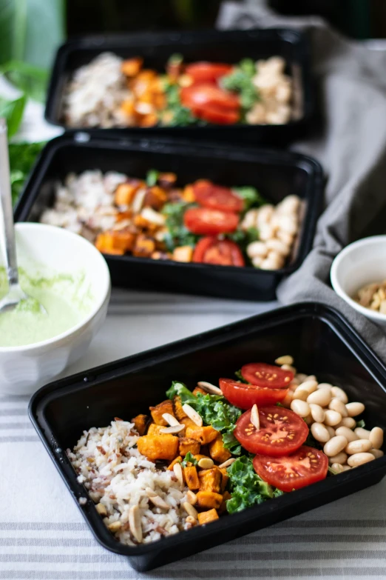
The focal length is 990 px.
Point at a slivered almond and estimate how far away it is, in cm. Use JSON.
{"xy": [135, 523], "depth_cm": 52.3}
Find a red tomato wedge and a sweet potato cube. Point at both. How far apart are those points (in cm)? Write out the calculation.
Red tomato wedge: pixel (271, 431), depth ≈ 56.0 cm
Sweet potato cube: pixel (158, 447), depth ≈ 56.1 cm
Difference across the image ≈ 6.5 cm
Depth difference = 56.1 - 56.0 = 0.1 cm
Distance = √(difference across the image² + depth difference²) = √(6.5² + 0.1²) = 6.5 cm
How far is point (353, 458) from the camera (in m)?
0.559
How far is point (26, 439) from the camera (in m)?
0.599
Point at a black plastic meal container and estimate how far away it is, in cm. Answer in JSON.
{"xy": [188, 170], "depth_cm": 78.3}
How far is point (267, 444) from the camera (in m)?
0.549
